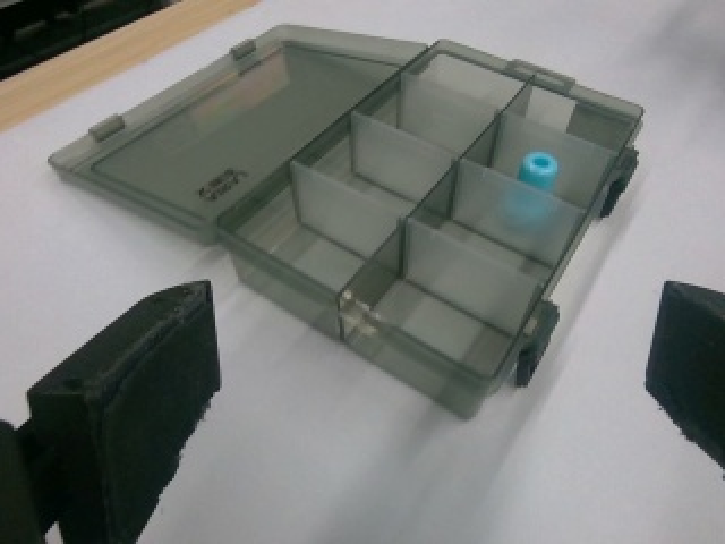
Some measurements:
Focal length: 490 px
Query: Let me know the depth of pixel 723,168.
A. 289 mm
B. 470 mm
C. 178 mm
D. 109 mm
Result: A.
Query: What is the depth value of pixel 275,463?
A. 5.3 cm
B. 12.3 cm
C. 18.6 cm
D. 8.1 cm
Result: C.
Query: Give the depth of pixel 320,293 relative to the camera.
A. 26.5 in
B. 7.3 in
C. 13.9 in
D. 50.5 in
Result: B.
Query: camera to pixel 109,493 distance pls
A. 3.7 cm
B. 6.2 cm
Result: B.
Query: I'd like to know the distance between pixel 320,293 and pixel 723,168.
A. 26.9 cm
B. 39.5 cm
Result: A.
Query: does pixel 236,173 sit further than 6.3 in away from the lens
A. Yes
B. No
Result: A.
